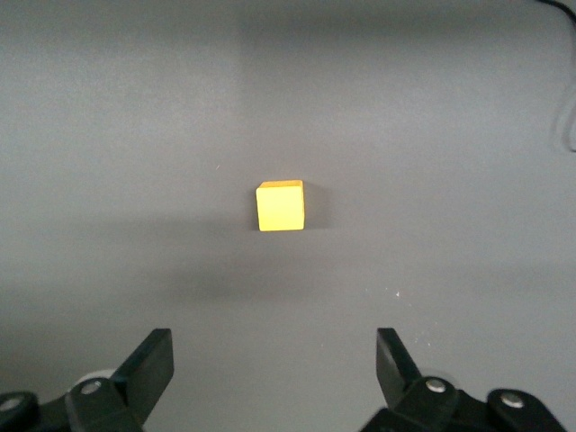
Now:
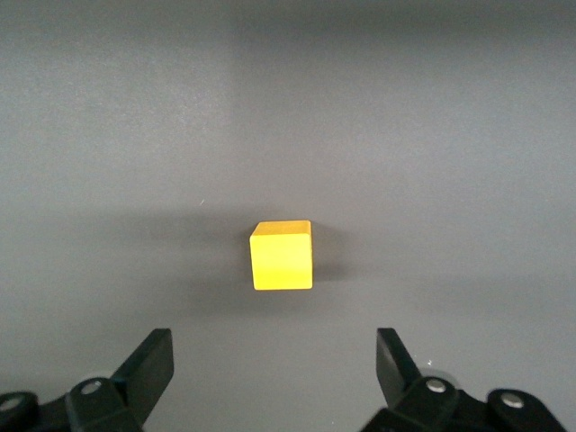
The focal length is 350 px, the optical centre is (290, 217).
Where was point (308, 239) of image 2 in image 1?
[299, 191]
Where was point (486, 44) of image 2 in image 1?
[435, 41]
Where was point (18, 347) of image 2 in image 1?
[71, 287]
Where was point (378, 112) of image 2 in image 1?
[353, 95]
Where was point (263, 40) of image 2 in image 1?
[264, 40]
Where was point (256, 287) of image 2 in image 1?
[261, 228]
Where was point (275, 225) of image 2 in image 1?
[275, 183]
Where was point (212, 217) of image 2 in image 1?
[226, 179]
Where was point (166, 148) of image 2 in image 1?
[189, 125]
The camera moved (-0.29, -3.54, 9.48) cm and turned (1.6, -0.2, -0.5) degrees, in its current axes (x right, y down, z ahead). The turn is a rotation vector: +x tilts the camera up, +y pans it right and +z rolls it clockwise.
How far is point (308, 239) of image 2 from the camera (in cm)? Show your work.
Match in image 1: (299, 191)
Lens distortion: small
Corrected for the turn = (299, 191) rotated by (-1.6, 0.2, 0.5) degrees = (300, 201)
Parallax in y = 201 - 239 = -38 px
Pixels from centre = 201 - 217 = -16 px
Depth = (focal length * move down - pixels from centre * move ahead) / parallax = (350 * (-3.54) - (-16) * 9.48) / (-38) = (-1239 - (-151.68)) / (-38) = -1087.32 / (-38) = 28.6 cm
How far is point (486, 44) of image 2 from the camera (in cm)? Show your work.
Match in image 1: (435, 41)
Lens distortion: small
Corrected for the turn = (435, 41) rotated by (-1.6, 0.2, 0.5) degrees = (436, 54)
Parallax in x = 436 - 486 = -50 px
Pixels from centre = 436 - 290 = 146 px
Depth = (focal length * move right - pixels from centre * move ahead) / parallax = (350 * (-0.29) - 146 * 9.48) / (-50) = (-101.5 - 1384.08) / (-50) = -1485.58 / (-50) = 29.7 cm
